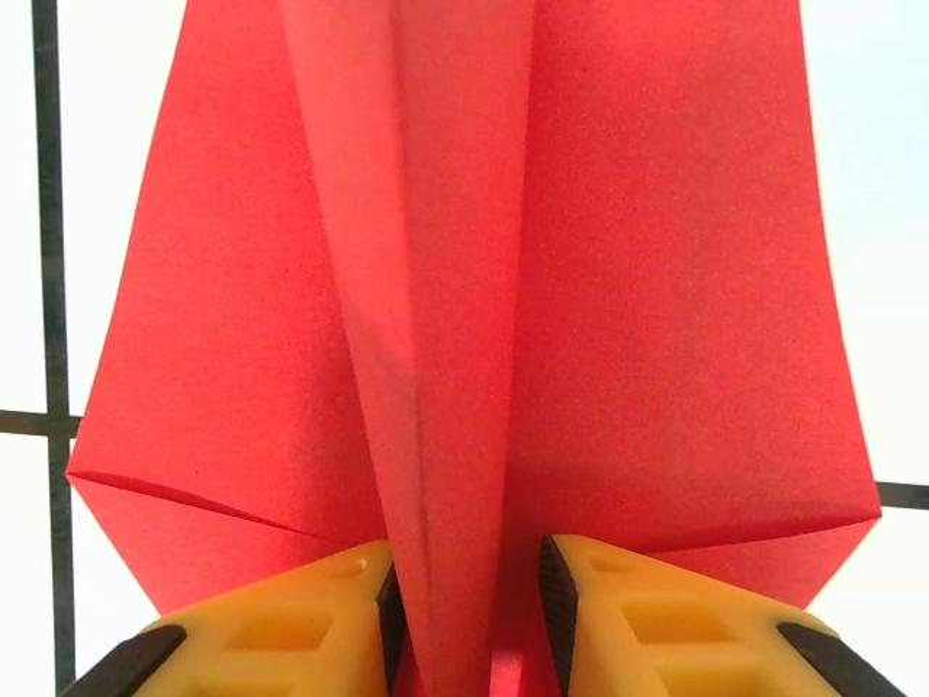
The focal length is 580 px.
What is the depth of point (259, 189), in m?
0.086
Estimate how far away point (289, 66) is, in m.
0.083
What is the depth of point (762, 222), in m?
0.083
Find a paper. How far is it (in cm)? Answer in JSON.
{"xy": [653, 291], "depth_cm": 8.4}
